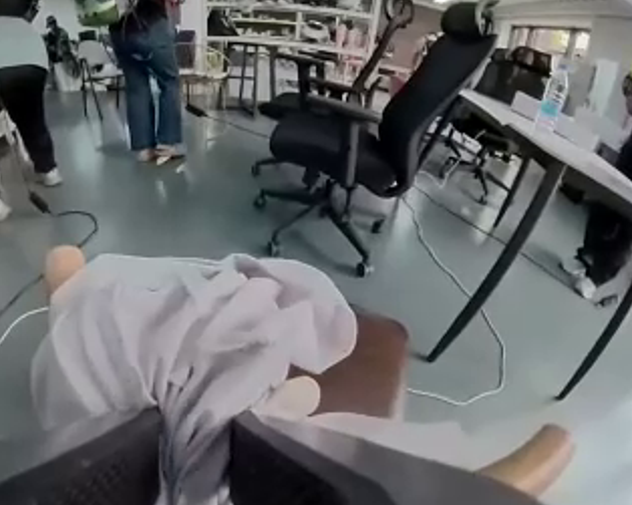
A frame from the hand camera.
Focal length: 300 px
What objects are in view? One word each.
Cloth, chairs, tables, bottle, cables, shelves, people, gripper
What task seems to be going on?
Picking up or handling a cloth
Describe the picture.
A gripper holds a bunched pale cloth over a brown surface in a busy room with office chairs, tables, shelves and people standing around.
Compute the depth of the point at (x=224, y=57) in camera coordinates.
Roughly 3.32 m
